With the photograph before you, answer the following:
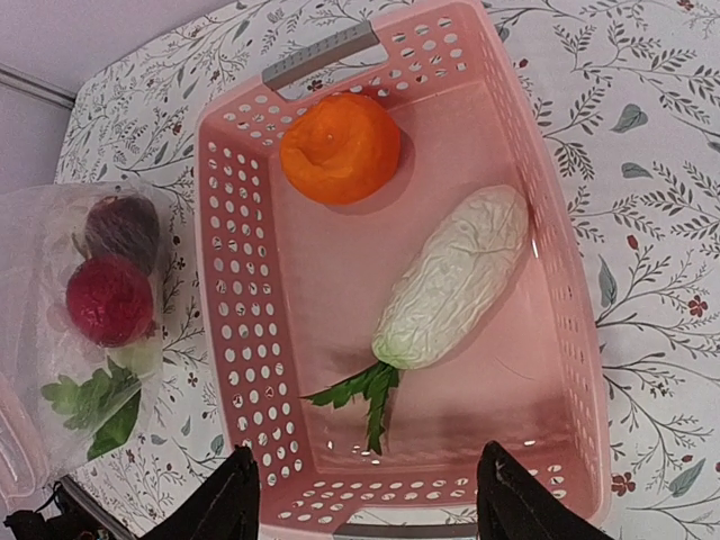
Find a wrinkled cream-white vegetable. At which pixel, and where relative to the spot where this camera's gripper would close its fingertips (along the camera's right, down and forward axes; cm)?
[450, 281], offset (4.6, -4.5, 10.6)

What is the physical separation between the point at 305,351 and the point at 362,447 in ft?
0.28

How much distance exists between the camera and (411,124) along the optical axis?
268 mm

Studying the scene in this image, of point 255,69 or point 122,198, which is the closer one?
point 122,198

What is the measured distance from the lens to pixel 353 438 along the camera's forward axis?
263mm

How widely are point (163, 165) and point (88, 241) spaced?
0.16 metres

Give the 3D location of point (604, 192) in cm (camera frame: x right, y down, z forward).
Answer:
(15.9, -4.9, 21.3)

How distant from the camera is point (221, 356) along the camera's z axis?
222 mm

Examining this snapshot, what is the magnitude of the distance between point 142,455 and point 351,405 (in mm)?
296

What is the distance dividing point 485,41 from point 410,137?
9.9 cm

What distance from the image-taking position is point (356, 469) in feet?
0.83

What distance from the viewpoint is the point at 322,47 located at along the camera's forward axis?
0.21 meters

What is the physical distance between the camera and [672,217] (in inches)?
7.57

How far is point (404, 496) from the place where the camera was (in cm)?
20.6

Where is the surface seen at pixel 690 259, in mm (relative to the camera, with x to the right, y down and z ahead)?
(213, -6, 185)

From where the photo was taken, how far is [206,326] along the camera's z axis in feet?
0.73

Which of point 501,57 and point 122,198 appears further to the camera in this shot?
point 122,198

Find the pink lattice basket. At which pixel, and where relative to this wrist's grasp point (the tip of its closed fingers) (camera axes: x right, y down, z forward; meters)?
(225,281), offset (-0.091, -0.043, 0.150)
